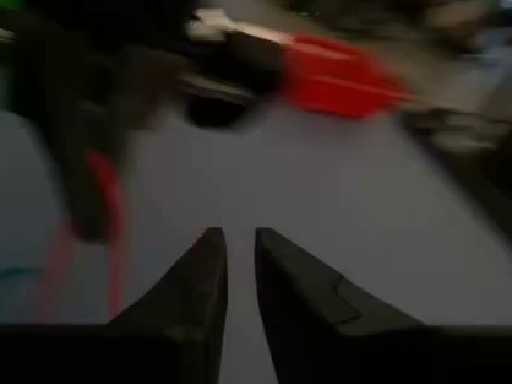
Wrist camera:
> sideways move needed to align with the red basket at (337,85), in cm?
About 15.7 cm right, I think.
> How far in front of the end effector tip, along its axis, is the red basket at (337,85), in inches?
16.6 in more.
